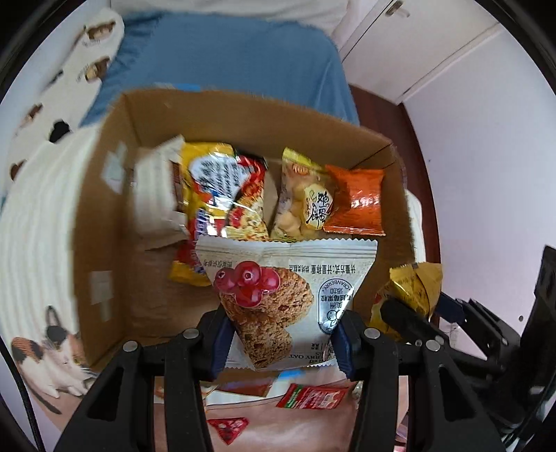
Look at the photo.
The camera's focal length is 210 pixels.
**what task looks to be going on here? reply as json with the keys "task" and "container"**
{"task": "moving snack packets into or out of a box", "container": "open cardboard box"}

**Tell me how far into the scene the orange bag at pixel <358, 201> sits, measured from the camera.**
Roughly 25 centimetres from the viewpoint.

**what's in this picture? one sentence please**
a pair of black gripper fingers holds a shiny snack packet over an open cardboard box with other packaged snacks in it, while more small packets lie around on a patterned cloth.

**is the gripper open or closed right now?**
closed on a packet

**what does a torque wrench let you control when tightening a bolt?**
how much turning force is applied

